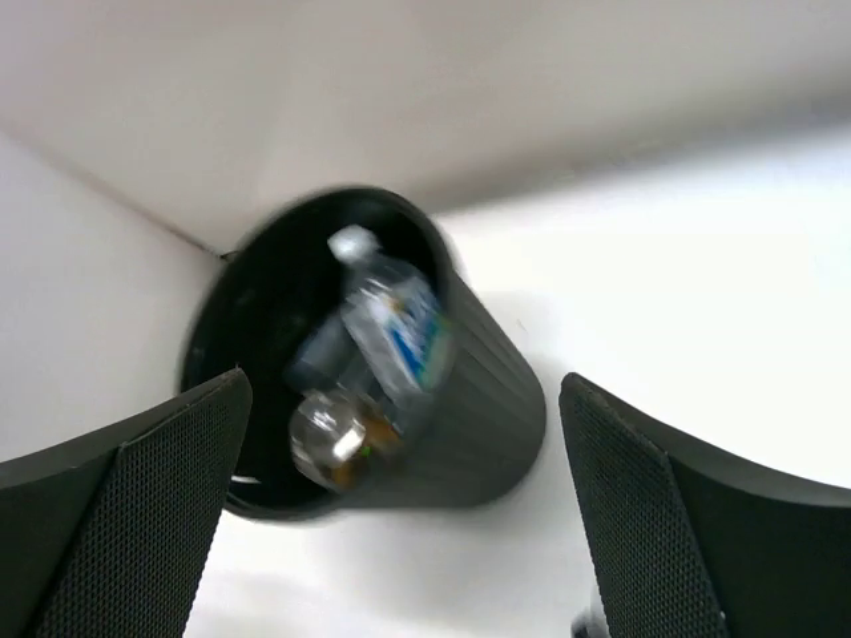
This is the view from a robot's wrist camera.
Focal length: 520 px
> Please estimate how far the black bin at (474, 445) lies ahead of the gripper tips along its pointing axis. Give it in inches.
Looks like 3.3 in.
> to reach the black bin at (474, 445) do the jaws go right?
Yes
